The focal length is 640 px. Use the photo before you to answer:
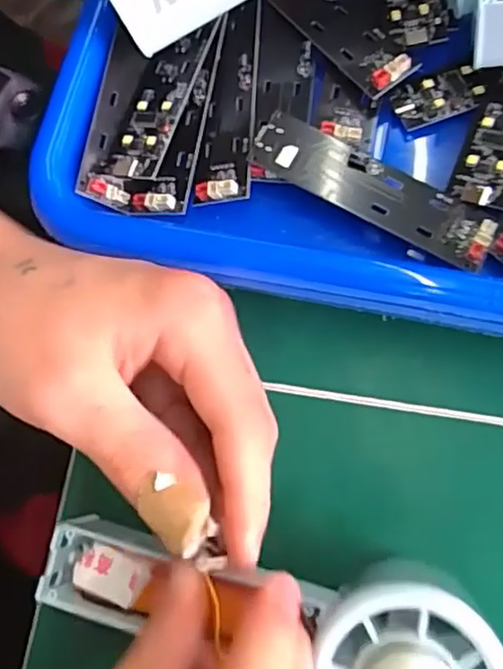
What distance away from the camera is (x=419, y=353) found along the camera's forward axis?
26.3 cm

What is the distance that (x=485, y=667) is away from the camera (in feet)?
0.604

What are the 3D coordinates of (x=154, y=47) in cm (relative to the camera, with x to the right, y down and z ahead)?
(-3.6, -10.7, 23.3)

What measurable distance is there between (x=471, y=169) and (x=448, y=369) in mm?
81

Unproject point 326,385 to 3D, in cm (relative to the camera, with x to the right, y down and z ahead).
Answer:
(3.1, 2.0, 26.3)

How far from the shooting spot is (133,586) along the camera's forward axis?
0.226 metres

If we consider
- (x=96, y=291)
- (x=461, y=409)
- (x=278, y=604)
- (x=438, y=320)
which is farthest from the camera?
(x=461, y=409)

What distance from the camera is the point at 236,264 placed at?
21.7 cm

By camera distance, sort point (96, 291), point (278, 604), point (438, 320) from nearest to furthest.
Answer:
point (278, 604) → point (96, 291) → point (438, 320)

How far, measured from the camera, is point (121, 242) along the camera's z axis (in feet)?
0.723

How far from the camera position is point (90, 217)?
0.225 meters

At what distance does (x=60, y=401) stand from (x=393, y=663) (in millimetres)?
120

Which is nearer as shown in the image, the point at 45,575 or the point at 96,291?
the point at 96,291

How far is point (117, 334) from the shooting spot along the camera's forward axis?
0.643ft

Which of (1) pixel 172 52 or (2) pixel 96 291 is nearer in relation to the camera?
(2) pixel 96 291

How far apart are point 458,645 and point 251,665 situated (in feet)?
0.203

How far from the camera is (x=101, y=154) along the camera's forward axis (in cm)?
23.8

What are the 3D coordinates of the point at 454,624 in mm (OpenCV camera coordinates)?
(57, 81, 187)

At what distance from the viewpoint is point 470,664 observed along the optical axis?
7.28 inches

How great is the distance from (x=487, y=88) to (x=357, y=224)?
76mm

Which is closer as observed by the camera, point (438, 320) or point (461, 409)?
point (438, 320)

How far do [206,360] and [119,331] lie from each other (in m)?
0.027

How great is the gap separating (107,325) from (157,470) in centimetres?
4.5
